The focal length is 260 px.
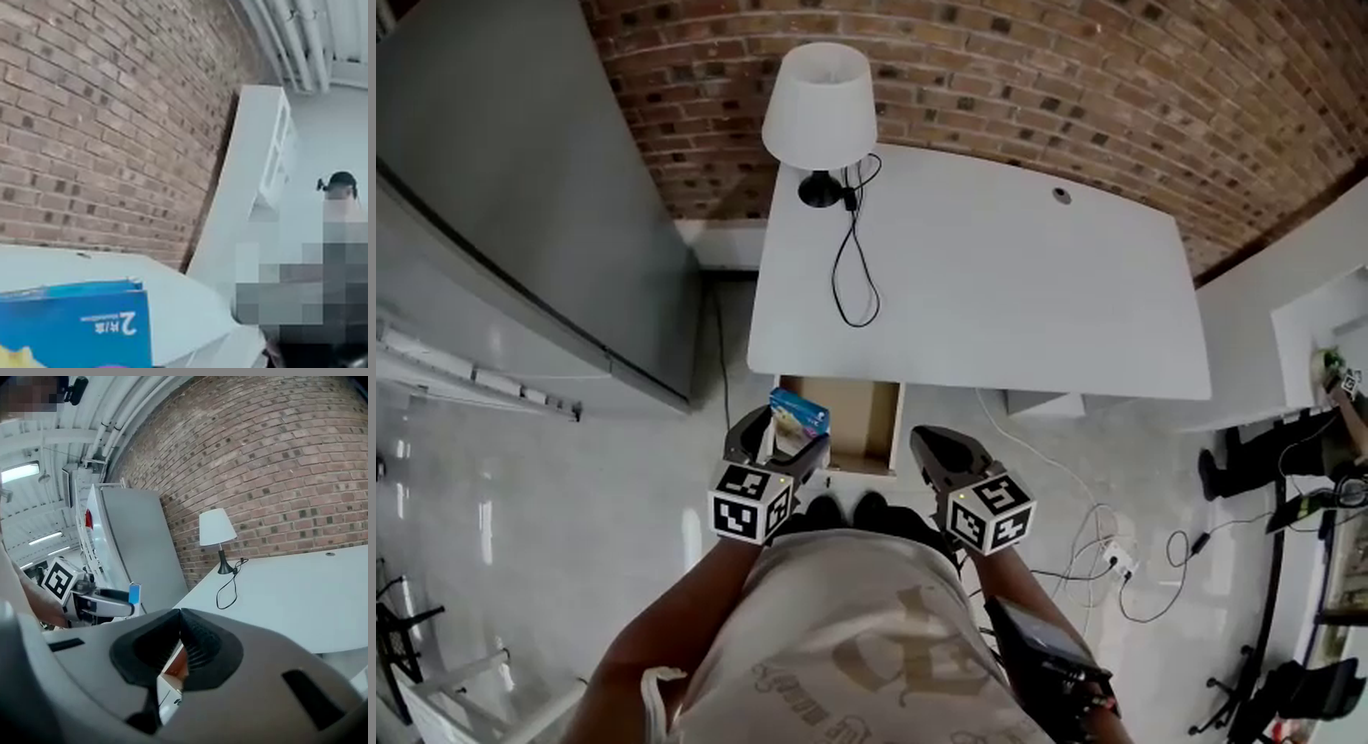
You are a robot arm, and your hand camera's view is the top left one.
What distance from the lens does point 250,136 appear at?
1.84 meters

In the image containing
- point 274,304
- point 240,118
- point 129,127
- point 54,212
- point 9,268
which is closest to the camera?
point 274,304

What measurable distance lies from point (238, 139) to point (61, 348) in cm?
187.0

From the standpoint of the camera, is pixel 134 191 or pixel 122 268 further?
pixel 134 191

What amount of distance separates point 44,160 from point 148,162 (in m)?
0.57

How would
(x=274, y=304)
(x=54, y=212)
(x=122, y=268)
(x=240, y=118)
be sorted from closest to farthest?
(x=274, y=304)
(x=54, y=212)
(x=122, y=268)
(x=240, y=118)

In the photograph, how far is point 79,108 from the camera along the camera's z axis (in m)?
0.90

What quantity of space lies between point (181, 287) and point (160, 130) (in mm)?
721

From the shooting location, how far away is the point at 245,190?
177.6 cm

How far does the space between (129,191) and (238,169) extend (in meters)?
0.85

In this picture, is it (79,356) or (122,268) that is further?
(122,268)

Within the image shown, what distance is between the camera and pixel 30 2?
0.68m

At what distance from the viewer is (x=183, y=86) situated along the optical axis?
1435mm

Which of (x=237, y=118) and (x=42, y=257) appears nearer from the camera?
(x=42, y=257)

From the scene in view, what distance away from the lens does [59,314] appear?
7.1 centimetres

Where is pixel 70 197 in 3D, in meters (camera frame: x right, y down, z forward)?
(-0.406, 0.038, 0.923)

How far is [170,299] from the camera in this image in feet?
2.74

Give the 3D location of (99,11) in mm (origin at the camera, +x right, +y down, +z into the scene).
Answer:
(-241, -653, 918)

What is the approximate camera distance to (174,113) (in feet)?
4.62

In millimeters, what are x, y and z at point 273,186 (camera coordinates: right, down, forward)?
(632, 7, 2065)

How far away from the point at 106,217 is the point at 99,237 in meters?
0.09

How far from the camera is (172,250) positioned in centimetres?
168.7

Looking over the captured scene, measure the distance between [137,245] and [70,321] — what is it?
1.33 m
